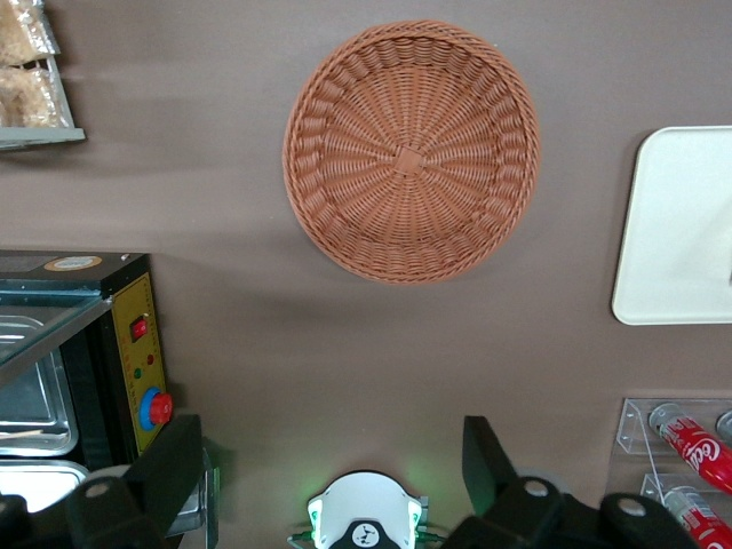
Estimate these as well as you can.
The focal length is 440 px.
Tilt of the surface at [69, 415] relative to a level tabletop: 29 degrees
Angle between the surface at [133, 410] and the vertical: 9 degrees
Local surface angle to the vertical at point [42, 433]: 69 degrees
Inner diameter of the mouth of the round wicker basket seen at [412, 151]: 27 cm
